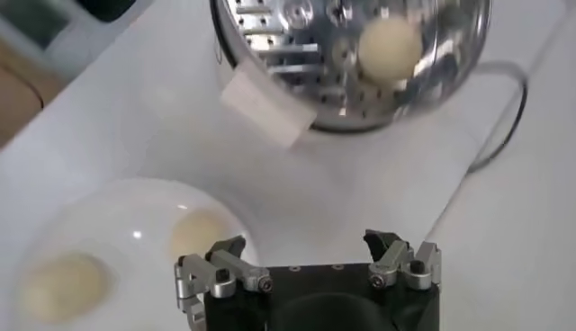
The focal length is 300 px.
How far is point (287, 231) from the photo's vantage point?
0.482 meters

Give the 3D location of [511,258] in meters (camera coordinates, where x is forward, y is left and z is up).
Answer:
(0.587, -0.442, -0.175)

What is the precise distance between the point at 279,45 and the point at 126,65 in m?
0.241

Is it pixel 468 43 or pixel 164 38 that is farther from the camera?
pixel 164 38

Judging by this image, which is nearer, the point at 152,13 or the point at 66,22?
the point at 152,13

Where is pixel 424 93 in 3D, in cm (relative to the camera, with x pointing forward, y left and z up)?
(32.6, -14.8, 8.6)

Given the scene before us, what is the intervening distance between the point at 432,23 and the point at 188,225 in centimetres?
41.9

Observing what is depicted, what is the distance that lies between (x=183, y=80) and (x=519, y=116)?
649mm

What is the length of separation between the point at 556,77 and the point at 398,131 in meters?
0.397

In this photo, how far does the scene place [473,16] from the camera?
324 millimetres

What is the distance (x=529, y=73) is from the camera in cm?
61.2

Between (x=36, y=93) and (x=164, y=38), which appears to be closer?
(x=164, y=38)

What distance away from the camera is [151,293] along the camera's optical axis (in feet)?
1.374

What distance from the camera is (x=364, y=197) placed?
1.709ft

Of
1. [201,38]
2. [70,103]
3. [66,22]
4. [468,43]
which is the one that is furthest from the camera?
[66,22]

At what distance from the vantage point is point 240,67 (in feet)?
0.867

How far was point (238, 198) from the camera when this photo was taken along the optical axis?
1.510 feet

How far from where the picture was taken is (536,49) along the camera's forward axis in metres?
0.617

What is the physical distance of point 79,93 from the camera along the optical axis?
0.402 meters

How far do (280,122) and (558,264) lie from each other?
0.706m

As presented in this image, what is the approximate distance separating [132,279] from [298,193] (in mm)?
272

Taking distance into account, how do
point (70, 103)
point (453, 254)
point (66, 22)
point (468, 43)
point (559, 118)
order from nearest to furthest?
point (468, 43)
point (70, 103)
point (453, 254)
point (559, 118)
point (66, 22)

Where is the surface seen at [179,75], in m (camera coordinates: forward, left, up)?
(0.439, 0.165, 0.143)
